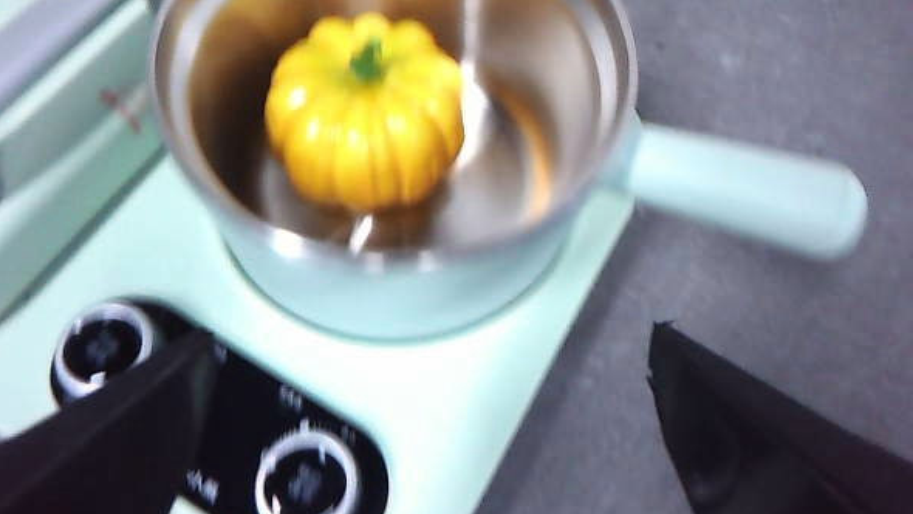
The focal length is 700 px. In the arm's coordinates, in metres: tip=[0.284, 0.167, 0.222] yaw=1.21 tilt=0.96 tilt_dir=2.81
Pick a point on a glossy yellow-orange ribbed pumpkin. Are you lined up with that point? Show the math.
Glossy yellow-orange ribbed pumpkin: at (365, 112)
Going straight down, the gripper lands at: (442, 496)
Offset right in the image ~ -0.028 m
Offset up in the image ~ 0.120 m
Image right, in the arm's axes = (cos(yaw), sin(yaw)) = (cos(1.21), sin(1.21)) = (0.353, 0.936)
Image up, in the arm's axes = (-sin(yaw), cos(yaw)) = (-0.936, 0.353)
Move = offset right * image right + offset up * image up = -0.028 * (0.353, 0.936) + 0.120 * (-0.936, 0.353) = (-0.122, 0.016) m
Goal = tip + move = (0.284, 0.167) + (-0.122, 0.016) = (0.162, 0.183) m
Distance to move = sqrt((-0.122)**2 + 0.016**2) = 0.123 m
Lined up (within 0.02 m)? 0.123 >= 0.02, so no
